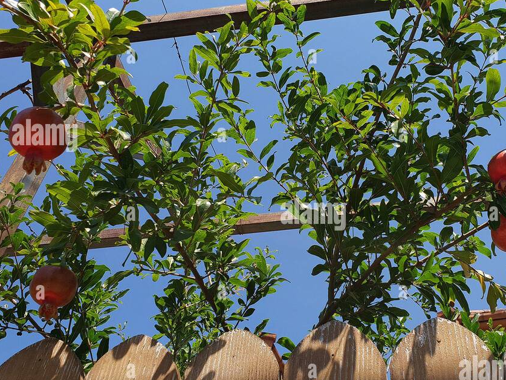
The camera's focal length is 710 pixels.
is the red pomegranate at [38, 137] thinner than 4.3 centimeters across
no

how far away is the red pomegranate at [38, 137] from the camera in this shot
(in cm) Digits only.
91.8

